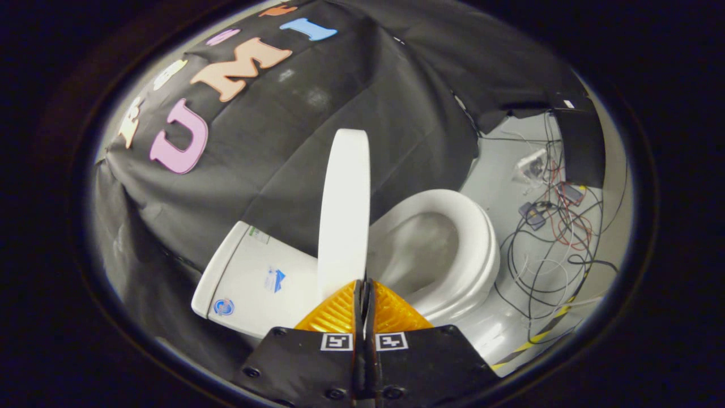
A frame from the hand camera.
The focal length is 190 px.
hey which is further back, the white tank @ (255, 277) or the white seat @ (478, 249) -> the white tank
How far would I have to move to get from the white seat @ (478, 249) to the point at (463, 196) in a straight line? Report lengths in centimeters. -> approximately 11.4cm
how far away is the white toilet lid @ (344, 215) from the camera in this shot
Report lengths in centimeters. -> approximately 13.6cm
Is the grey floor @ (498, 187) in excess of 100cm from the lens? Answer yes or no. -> no
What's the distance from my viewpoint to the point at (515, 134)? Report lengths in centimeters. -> approximately 69.6cm
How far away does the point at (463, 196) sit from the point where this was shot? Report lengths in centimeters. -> approximately 29.6cm
